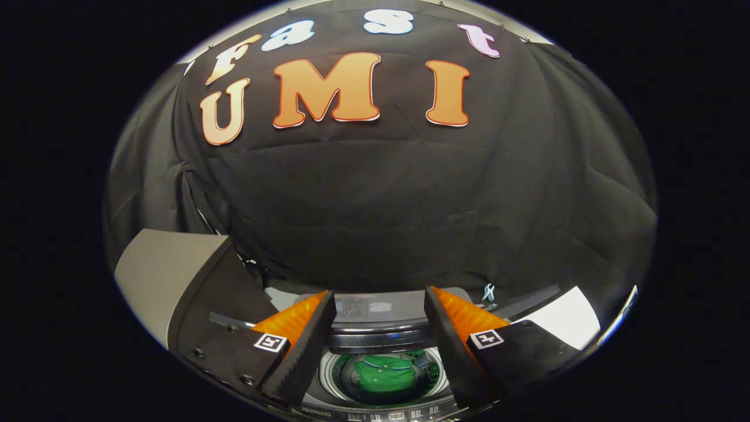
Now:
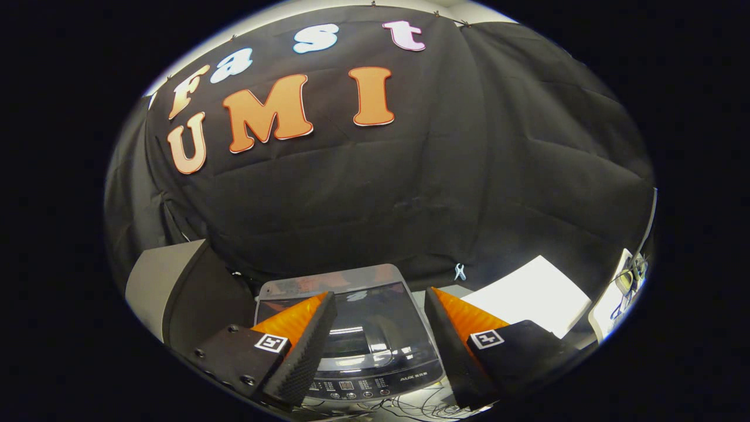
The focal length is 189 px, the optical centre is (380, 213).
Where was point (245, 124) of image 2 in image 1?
[297, 97]
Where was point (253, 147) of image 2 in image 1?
[302, 124]
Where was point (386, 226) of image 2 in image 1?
[433, 237]
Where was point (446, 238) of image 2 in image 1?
[486, 258]
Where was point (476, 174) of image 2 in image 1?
[531, 195]
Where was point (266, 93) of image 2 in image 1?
[329, 67]
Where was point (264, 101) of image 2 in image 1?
[326, 74]
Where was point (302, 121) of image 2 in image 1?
[368, 103]
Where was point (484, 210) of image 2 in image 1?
[530, 234]
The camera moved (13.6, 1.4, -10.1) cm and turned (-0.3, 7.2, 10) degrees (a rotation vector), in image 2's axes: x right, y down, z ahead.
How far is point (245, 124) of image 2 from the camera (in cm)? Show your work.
Same point in image 1: (297, 97)
Lens distortion: too large to triangulate
Depth by eye ≈ 55.1 cm
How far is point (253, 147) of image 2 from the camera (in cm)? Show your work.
Same point in image 1: (302, 124)
Lens distortion: too large to triangulate
Depth by eye ≈ 62.7 cm
